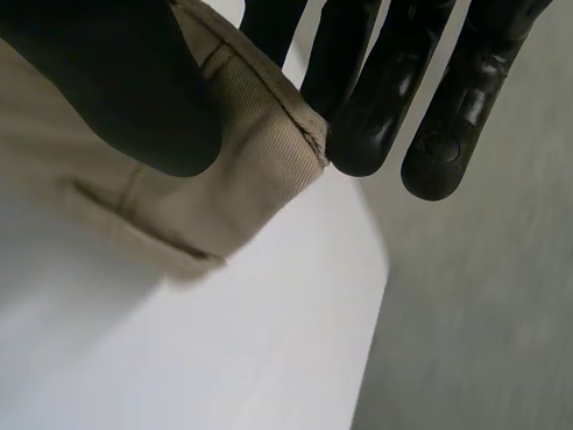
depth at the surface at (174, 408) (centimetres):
33.2
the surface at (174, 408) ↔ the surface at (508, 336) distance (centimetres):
56.0
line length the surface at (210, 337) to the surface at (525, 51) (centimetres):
49.8
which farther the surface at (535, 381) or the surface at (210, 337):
surface at (535, 381)
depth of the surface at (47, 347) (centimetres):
27.4
